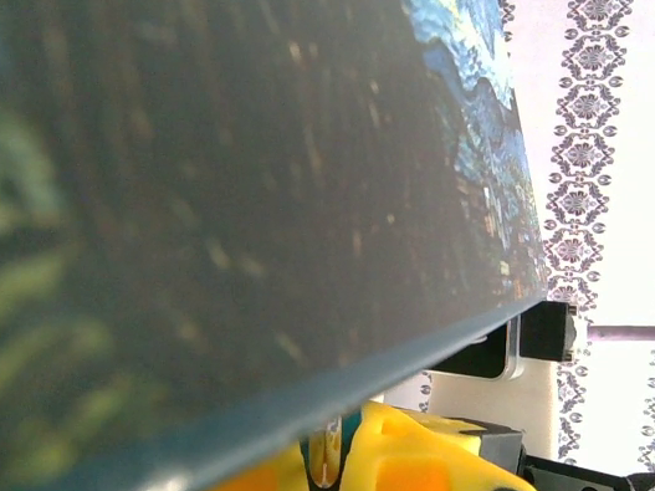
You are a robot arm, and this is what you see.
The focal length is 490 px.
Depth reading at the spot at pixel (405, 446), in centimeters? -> 7.4
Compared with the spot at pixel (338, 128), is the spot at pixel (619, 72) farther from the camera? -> yes
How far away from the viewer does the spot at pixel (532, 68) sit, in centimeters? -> 62.5
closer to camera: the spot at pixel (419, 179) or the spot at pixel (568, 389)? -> spot at pixel (419, 179)
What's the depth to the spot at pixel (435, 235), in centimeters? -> 8.3
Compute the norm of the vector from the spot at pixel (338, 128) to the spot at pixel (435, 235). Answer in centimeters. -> 2.9
